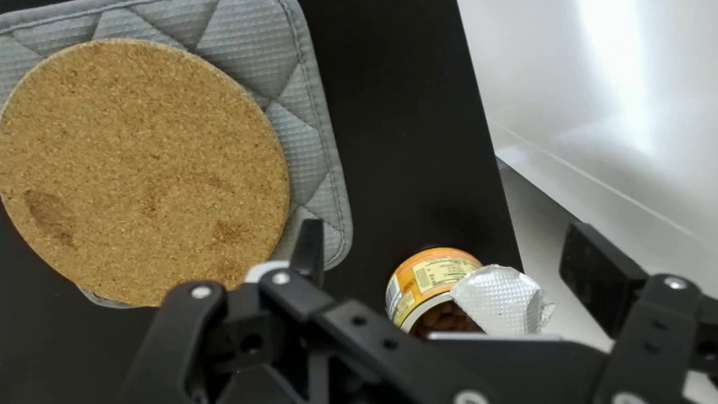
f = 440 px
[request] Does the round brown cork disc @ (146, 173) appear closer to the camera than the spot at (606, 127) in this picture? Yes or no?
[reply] yes
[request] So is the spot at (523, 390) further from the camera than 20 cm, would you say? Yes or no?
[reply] no
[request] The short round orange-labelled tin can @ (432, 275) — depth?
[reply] 30.7 cm
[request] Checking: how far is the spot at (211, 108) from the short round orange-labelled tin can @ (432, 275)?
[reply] 18.0 cm
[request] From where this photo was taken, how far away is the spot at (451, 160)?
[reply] 31.4 cm
